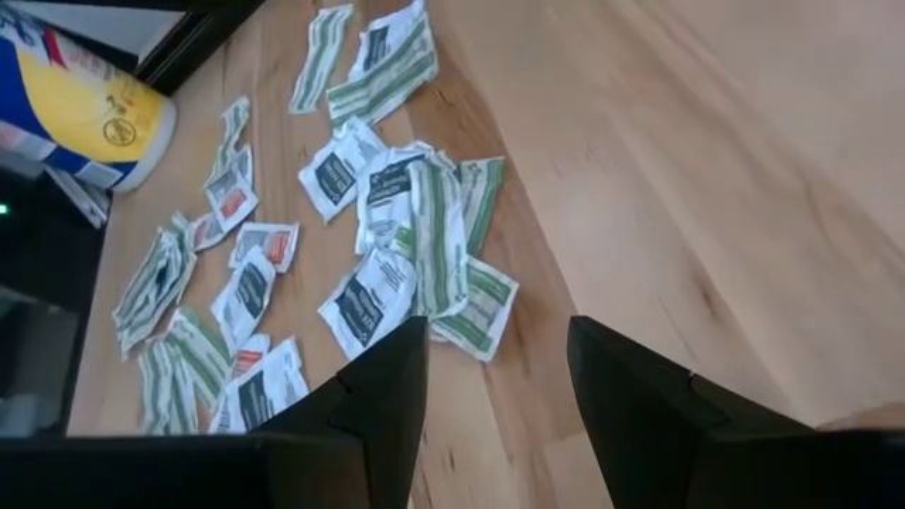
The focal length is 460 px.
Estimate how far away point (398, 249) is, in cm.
22.4
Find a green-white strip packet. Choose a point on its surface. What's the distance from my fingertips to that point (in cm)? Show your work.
Where the fingertips would meet: pixel (503, 332), depth: about 10.9 cm
Green-white strip packet: pixel (473, 327), depth: about 17.8 cm
Ahead = object depth - fingertip depth = 17.8 - 10.9 = 6.9 cm
Right of the fingertips: about -0.5 cm
Down from the fingertips: about 1.0 cm
Total distance = sqrt(ahead^2 + right^2 + down^2) = sqrt(6.9^2 + (-0.5)^2 + 1.0^2) = 7.0 cm
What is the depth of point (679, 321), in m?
0.15
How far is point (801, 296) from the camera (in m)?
0.13
